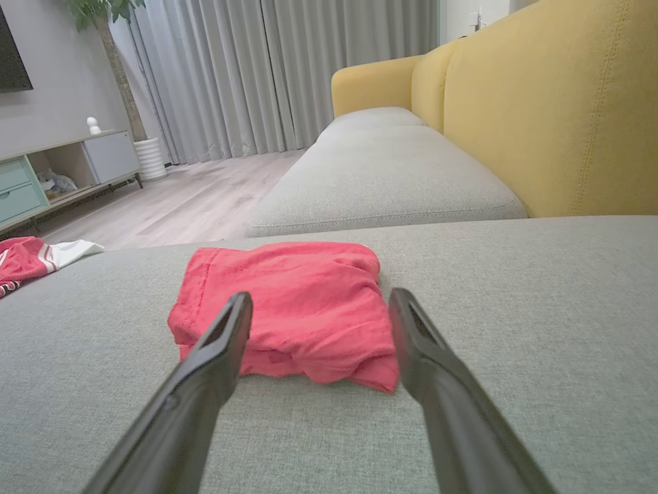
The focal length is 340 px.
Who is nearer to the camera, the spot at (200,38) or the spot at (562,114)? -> spot at (562,114)
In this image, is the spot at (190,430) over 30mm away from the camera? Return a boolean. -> True
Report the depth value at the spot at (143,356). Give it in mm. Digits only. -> 269
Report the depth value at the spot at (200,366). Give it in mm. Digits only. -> 77
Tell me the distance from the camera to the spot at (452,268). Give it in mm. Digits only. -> 333
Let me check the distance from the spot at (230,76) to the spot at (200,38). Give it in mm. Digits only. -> 442
